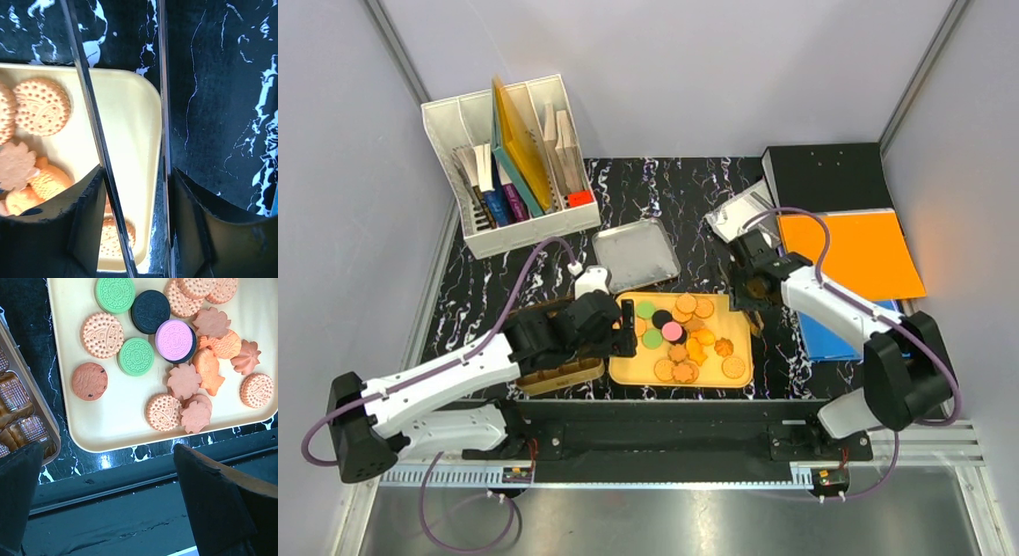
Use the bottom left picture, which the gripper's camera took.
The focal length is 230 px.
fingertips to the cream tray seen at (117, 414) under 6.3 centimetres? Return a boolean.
false
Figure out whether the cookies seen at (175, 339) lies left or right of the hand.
right
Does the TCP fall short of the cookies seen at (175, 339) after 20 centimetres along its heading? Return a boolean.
false
